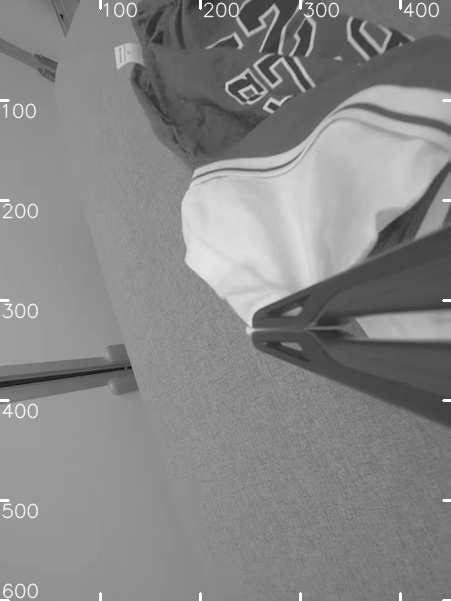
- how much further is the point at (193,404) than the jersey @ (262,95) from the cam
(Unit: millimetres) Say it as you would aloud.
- eighty millimetres
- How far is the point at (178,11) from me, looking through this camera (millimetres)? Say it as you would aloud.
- two hundred sixty-three millimetres
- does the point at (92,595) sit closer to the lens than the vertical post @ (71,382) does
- yep
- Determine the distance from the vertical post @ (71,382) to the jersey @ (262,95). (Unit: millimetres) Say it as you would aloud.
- five hundred ninety-five millimetres
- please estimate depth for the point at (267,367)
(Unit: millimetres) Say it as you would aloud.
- two hundred twenty-five millimetres
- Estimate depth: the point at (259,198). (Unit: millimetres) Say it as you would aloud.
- one hundred sixty-one millimetres
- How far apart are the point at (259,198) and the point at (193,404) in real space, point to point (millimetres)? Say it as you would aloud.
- two hundred two millimetres
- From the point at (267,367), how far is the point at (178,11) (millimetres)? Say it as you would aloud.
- three hundred two millimetres
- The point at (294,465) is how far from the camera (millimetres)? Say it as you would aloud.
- two hundred ten millimetres
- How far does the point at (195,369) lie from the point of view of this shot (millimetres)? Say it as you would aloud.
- two hundred eighty-one millimetres
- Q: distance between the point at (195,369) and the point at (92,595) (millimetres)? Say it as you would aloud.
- four hundred sixty-five millimetres
